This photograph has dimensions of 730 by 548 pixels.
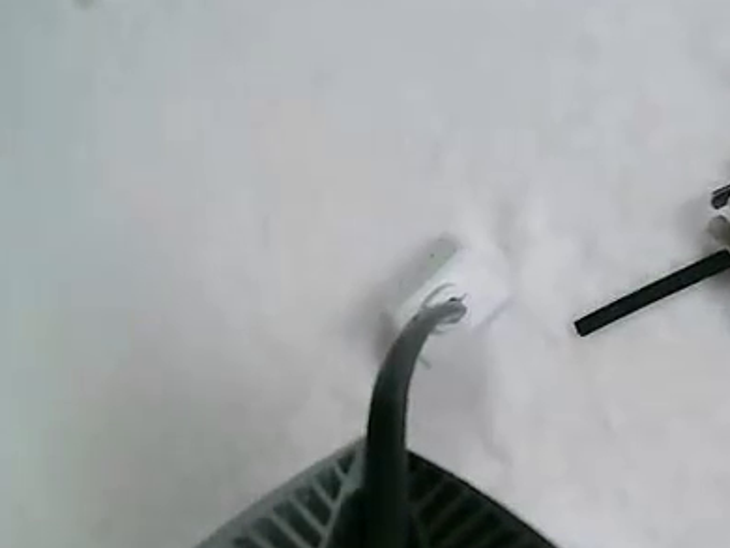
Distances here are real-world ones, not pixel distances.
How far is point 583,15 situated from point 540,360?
0.337 feet

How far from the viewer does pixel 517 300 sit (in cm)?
24.3

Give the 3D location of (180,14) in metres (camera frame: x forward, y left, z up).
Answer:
(0.318, 0.066, 0.094)

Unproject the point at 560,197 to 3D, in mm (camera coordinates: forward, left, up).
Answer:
(243, -57, 22)

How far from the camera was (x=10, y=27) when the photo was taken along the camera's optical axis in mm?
356

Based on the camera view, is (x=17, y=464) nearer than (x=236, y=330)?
No

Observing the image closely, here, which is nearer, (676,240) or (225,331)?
(676,240)

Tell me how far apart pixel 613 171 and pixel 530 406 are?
0.071 metres

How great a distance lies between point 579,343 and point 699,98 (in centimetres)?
7.5

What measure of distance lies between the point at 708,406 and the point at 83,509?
0.210 metres

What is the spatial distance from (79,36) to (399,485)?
0.275 m

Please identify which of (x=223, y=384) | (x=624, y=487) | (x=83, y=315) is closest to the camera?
(x=624, y=487)

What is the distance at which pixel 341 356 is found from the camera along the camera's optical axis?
0.265 m

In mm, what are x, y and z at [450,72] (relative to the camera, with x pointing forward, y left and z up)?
(266, -27, 63)

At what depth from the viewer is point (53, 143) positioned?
1.099 ft

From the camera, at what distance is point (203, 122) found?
305 mm

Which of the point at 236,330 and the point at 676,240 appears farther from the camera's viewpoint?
the point at 236,330

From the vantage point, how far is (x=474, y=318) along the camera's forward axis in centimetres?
24.8

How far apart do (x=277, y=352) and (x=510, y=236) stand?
0.085m

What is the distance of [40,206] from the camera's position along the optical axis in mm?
332

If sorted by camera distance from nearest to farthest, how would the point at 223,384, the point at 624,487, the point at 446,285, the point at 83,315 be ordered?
the point at 624,487 → the point at 446,285 → the point at 223,384 → the point at 83,315

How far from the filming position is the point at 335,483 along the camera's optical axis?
4.62 inches

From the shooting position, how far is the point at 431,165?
10.36 inches
